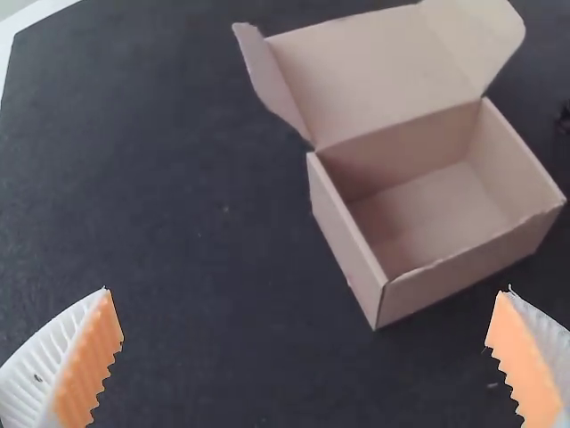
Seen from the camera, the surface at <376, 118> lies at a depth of 15.3 inches.
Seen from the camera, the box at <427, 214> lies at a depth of 17.5 inches.
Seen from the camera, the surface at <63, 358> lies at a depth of 3.7 inches.
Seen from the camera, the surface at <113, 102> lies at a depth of 22.1 inches.
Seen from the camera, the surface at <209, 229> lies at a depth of 17.7 inches.
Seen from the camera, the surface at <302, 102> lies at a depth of 15.3 inches.
